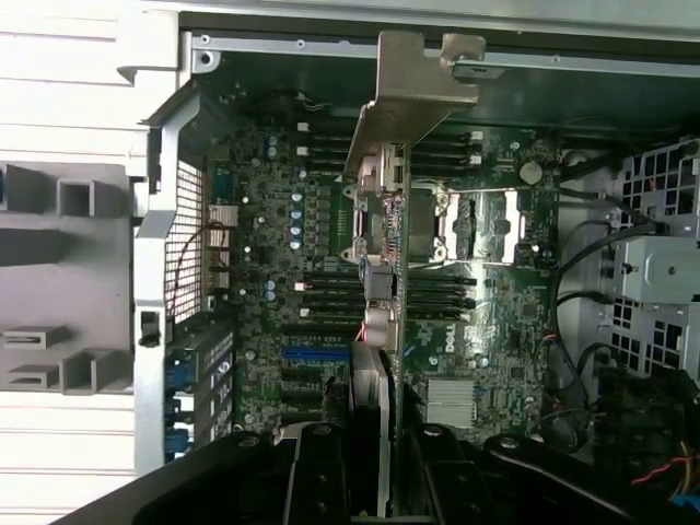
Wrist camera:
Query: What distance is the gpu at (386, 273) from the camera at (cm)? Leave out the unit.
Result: 14.0
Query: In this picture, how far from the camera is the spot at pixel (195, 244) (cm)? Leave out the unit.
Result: 32.6
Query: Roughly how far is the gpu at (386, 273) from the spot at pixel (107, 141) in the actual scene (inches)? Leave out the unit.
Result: 14.2
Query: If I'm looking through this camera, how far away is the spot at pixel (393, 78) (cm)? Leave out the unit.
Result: 9.8
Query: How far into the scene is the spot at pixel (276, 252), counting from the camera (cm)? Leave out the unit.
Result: 37.9
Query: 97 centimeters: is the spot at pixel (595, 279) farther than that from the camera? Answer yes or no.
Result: No
